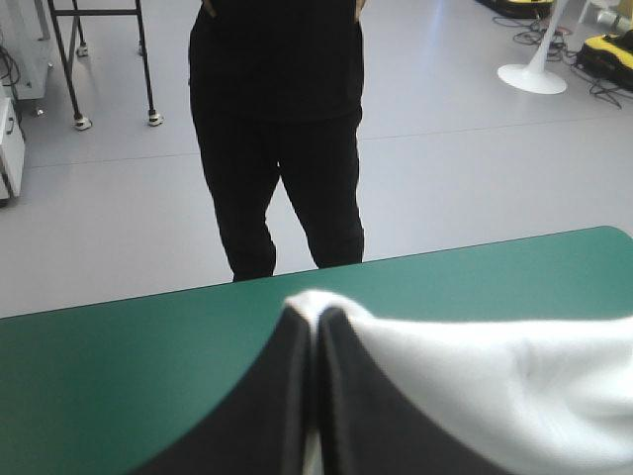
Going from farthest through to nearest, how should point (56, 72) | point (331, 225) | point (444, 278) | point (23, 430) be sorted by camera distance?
point (56, 72) → point (331, 225) → point (444, 278) → point (23, 430)

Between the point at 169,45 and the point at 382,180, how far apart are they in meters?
1.896

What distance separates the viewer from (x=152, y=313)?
2.256 feet

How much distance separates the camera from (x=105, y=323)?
67.0cm

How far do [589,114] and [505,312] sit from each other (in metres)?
2.550

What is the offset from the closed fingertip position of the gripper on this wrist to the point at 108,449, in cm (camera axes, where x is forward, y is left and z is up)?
(42.2, 22.5, -22.8)

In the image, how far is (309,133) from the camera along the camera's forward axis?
1000 millimetres

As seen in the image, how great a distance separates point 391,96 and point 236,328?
2.350 meters

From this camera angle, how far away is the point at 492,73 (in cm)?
316.8

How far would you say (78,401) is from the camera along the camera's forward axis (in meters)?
0.582

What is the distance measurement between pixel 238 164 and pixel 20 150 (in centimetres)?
145.0

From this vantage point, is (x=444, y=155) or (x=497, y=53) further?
(x=497, y=53)

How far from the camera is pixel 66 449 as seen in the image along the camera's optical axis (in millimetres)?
538

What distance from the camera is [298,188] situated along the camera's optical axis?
1120 mm

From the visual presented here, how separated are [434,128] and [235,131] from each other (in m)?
1.745

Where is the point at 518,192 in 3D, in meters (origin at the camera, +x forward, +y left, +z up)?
(2.168, -0.909, 0.091)

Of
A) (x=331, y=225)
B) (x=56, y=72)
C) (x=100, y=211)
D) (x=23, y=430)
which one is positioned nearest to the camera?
(x=23, y=430)

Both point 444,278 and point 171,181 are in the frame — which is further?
point 171,181

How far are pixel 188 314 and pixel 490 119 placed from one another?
238.6 cm

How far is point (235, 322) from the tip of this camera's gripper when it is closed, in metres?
0.590

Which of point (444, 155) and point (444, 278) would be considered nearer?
point (444, 278)

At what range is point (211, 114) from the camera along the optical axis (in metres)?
1.026

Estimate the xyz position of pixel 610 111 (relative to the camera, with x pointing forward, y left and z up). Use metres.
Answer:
(2.879, -1.737, 0.594)

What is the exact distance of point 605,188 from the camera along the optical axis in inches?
88.48

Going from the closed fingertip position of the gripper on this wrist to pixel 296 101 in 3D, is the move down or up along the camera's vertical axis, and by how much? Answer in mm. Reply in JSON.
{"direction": "up", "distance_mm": 250}

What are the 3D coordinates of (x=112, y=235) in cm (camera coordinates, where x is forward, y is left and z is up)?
(182.2, 74.1, -8.1)

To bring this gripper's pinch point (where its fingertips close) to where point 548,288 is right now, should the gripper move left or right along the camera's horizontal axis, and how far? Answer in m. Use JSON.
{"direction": "right", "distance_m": 0.375}
